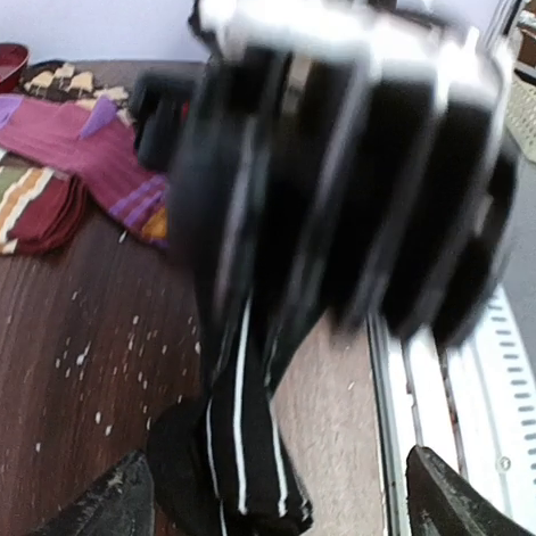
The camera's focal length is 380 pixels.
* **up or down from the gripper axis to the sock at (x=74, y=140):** up
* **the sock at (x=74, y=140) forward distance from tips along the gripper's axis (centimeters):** 27.2
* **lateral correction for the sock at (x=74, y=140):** left
